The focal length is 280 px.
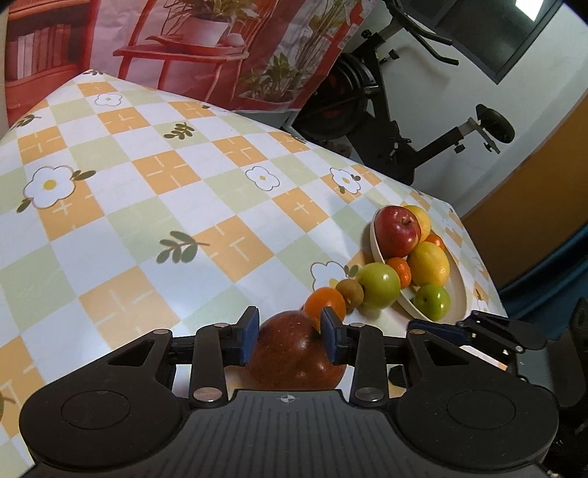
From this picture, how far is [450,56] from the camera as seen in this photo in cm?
97.2

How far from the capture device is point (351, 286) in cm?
24.8

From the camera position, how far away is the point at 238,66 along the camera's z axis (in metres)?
0.745

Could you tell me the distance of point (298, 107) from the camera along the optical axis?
1203 mm

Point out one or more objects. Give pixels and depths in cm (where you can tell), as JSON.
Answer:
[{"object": "checked worktop", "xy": [147, 206], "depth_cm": 21.8}, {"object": "dark red apple", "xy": [294, 355], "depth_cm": 13.9}, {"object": "mandarin", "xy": [325, 303]}, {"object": "white plate", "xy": [458, 281], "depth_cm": 36.8}]

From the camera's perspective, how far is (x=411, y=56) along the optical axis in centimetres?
110.3

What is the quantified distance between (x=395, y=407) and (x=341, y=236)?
27.7cm

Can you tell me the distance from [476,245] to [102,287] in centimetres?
105.5

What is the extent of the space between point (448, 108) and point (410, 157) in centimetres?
41.3

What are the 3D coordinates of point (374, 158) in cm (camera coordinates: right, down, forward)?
(42.9, -45.1, 126.9)

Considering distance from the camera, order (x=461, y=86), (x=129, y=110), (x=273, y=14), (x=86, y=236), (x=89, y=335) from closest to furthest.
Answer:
(x=89, y=335)
(x=86, y=236)
(x=129, y=110)
(x=273, y=14)
(x=461, y=86)

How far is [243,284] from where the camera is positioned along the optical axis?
0.224 m

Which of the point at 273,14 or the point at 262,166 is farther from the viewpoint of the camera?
the point at 273,14

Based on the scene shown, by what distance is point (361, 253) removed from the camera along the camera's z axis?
323 millimetres

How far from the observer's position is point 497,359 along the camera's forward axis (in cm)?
17.0

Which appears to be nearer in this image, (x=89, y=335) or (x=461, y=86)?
(x=89, y=335)

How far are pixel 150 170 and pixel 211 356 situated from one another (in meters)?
0.225

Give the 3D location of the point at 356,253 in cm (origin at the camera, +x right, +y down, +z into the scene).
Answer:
(8.1, 0.6, 31.8)
